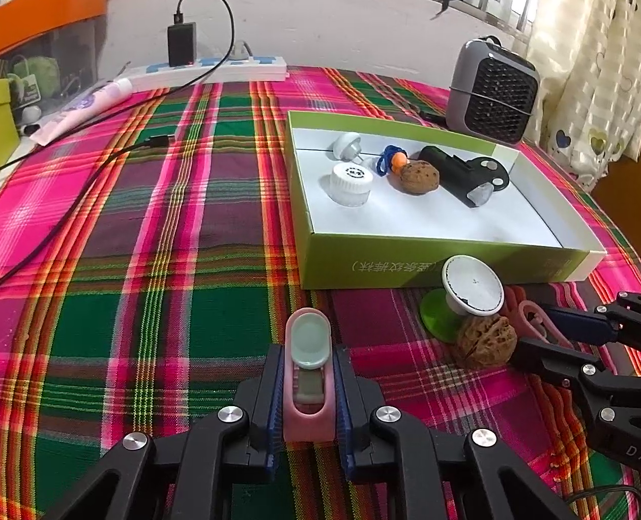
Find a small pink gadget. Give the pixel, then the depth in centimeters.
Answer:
[308,376], 10.4 centimeters

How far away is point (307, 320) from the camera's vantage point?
0.117m

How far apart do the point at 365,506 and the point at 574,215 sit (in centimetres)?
27.1

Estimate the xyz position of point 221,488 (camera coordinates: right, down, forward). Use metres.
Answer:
(-0.021, 0.049, 0.051)

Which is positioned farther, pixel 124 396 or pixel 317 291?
pixel 317 291

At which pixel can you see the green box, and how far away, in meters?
(414, 262), 0.144 meters

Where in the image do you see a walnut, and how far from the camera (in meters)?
[485,341], 0.118 meters

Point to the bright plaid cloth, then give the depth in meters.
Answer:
(114, 254), 0.150 meters

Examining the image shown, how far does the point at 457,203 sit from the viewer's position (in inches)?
9.01

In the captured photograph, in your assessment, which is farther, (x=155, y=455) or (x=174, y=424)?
(x=174, y=424)

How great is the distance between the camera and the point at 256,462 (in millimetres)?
64

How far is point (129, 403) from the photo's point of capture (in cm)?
10.1

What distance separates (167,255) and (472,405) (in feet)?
0.565

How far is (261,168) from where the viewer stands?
223mm

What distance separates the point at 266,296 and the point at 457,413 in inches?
4.16

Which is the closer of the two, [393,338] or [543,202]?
[393,338]

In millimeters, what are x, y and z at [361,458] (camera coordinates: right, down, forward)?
(11, 49, 67)

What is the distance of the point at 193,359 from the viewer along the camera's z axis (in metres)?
0.120

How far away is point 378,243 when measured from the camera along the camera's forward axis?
0.432 ft

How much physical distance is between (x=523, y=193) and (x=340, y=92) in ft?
0.889

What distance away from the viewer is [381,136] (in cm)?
24.6
